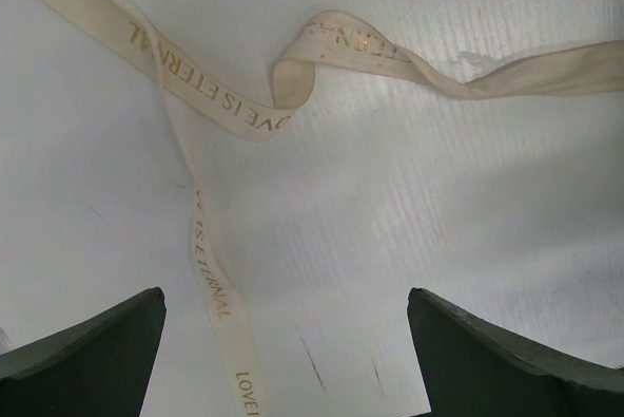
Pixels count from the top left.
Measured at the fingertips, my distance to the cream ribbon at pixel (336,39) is 14.2 centimetres.
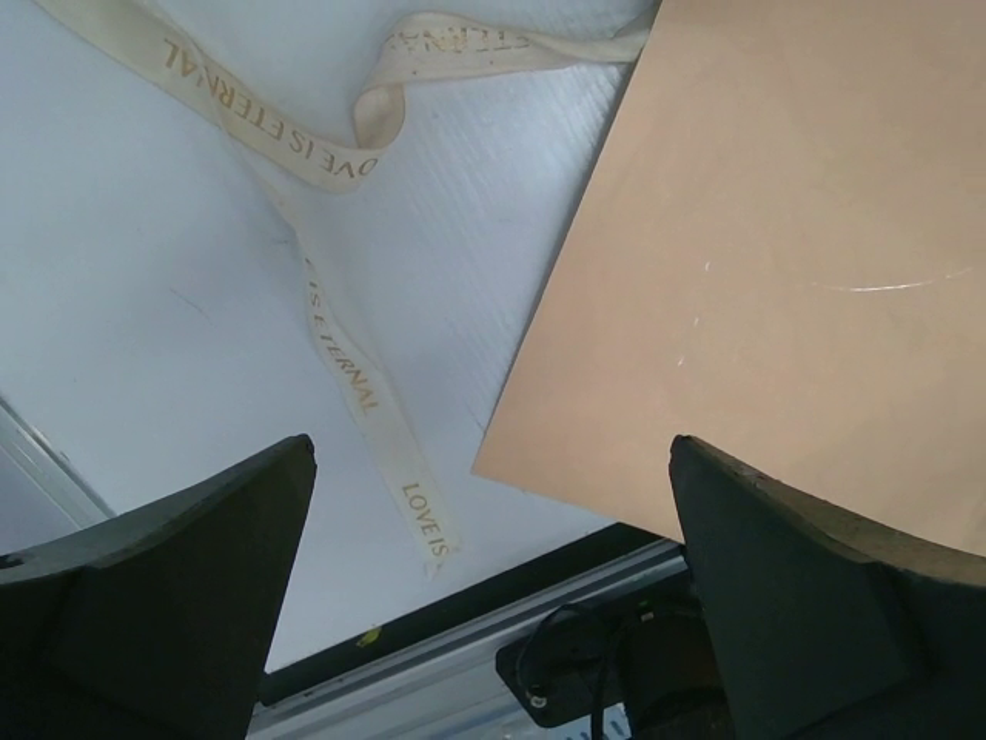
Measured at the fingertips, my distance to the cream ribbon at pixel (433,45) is 17.0 centimetres.
